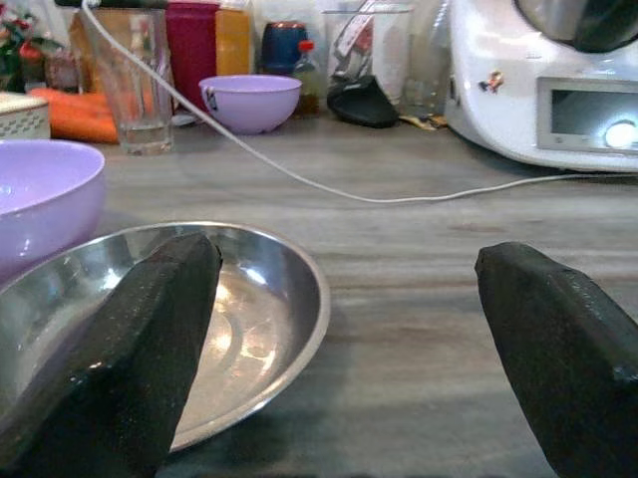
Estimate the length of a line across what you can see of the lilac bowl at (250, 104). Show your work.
Actual size: about 12.0 cm
Opposite edges: (205, 104), (296, 104)
Size in the image = 296 - 205 = 91 px
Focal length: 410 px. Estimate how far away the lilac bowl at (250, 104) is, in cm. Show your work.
Distance = focal length * actual size / size in the image = 410 * 12.0 / 91 = 54.1 cm
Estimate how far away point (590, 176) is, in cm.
43.0
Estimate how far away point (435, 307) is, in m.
0.232
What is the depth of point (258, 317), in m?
0.209
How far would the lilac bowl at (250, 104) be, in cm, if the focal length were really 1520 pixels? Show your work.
Distance = focal length * actual size / size in the image = 1520 * 12.0 / 91 = 200.4 cm
